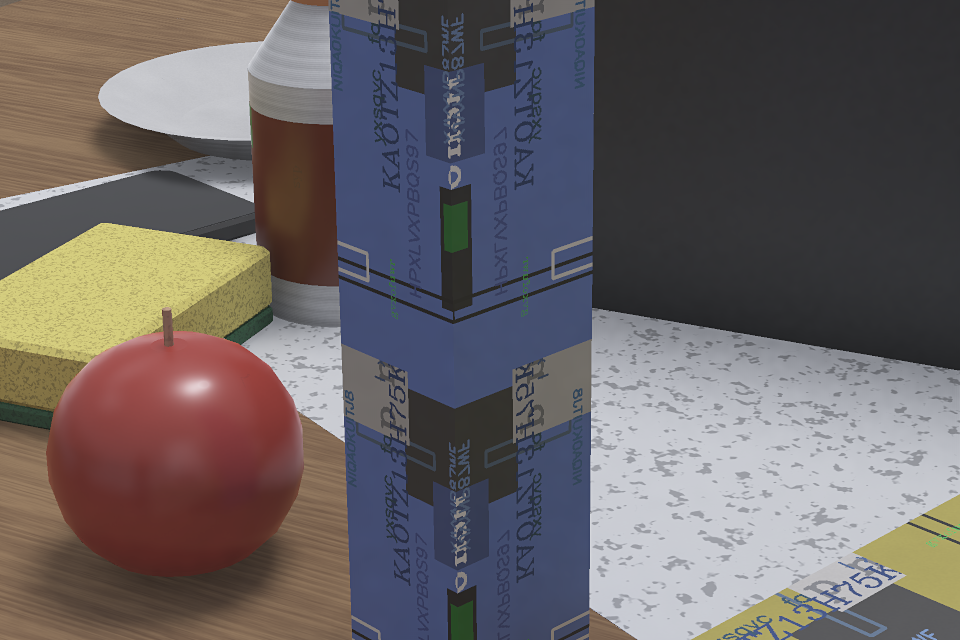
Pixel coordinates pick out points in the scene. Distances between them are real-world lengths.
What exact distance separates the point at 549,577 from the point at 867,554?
75 mm

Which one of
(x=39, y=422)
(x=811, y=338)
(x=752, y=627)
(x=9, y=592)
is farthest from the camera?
(x=811, y=338)

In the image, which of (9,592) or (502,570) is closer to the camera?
(502,570)

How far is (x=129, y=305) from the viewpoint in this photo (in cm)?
70.6

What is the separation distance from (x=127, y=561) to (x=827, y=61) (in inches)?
10.91

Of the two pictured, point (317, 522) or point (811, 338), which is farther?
point (811, 338)

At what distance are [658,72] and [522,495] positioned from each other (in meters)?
0.25

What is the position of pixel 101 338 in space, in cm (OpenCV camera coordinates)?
(-11.5, 0.6, 68.1)

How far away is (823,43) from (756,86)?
0.089ft

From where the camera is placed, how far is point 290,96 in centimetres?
73.2

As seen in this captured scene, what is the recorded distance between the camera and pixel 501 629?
526 millimetres

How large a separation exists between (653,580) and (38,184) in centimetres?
40.4

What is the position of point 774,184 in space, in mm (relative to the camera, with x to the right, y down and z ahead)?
(96, -44, 727)

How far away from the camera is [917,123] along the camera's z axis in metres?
0.70

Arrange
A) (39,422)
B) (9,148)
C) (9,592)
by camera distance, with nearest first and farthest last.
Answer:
(9,592) < (39,422) < (9,148)

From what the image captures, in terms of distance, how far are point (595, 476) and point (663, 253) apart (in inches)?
4.97

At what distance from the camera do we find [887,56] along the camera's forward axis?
0.69 metres

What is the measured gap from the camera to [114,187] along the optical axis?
2.868 feet

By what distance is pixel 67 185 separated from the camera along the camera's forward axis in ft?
2.96

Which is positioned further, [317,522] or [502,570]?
[317,522]

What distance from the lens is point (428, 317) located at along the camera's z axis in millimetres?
493

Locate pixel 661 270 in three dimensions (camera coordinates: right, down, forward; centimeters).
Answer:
(6.2, -1.7, 75.6)

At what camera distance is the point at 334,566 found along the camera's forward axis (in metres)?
0.60
